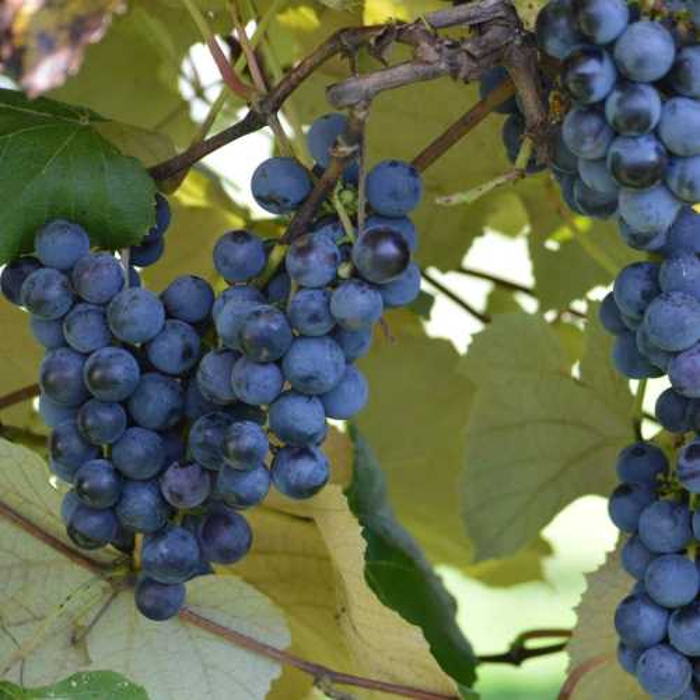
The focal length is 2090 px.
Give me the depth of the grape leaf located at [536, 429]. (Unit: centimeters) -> 67.5 cm
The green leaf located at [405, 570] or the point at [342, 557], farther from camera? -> The green leaf located at [405, 570]
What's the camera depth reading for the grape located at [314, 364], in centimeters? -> 47.8 cm
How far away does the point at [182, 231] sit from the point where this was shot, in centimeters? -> 66.9 cm
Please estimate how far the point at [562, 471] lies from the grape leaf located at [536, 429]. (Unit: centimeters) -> 1.6 cm
